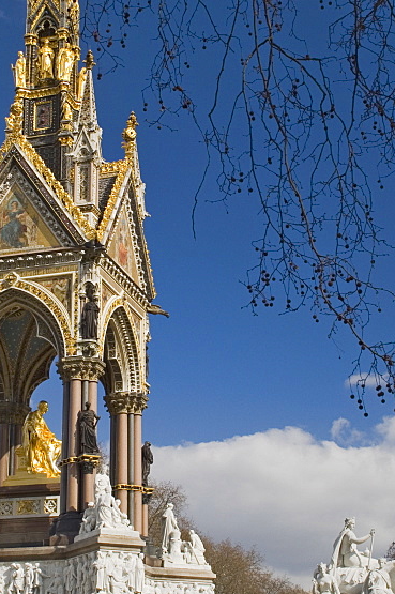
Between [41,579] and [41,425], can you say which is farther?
[41,425]

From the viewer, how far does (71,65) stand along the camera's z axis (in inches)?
1297

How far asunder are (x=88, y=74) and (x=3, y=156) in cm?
344

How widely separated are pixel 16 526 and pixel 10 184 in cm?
906

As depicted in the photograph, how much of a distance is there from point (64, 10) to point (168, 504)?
15.0m

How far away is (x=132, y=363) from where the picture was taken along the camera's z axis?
31249mm

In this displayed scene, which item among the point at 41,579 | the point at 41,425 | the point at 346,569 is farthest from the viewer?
the point at 41,425

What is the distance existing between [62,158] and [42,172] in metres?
0.96

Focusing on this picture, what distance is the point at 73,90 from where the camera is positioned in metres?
32.5

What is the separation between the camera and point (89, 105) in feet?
101

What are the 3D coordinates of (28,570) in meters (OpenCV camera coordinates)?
(-3.89, 6.29, 25.83)

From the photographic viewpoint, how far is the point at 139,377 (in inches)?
1228

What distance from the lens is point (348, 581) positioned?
16.6 meters

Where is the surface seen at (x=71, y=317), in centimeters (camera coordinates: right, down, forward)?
(-320, 51, 2828)

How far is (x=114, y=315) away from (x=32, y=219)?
3495 mm

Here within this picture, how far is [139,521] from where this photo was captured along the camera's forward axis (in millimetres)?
30066

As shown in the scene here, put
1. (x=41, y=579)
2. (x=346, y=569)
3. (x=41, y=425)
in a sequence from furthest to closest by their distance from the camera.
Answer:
(x=41, y=425) → (x=41, y=579) → (x=346, y=569)

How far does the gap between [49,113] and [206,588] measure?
1394 centimetres

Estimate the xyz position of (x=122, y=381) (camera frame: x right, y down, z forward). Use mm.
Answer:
(-2090, 2350, 31210)

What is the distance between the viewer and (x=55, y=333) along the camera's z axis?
93.8 feet

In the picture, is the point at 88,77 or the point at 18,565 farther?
the point at 88,77

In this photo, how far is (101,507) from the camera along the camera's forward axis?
81.0 feet

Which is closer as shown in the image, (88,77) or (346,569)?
(346,569)
